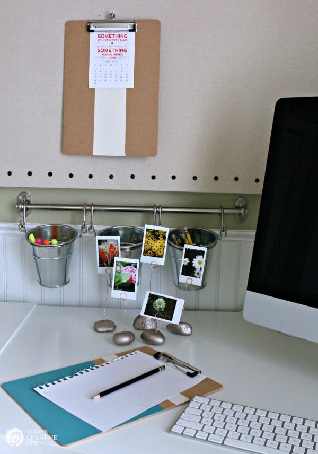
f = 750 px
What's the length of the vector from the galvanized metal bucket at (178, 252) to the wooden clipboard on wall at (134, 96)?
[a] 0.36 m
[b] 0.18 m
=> a
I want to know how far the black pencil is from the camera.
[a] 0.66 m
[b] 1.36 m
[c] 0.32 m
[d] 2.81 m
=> b
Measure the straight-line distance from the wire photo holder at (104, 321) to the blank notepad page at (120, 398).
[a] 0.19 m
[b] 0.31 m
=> b
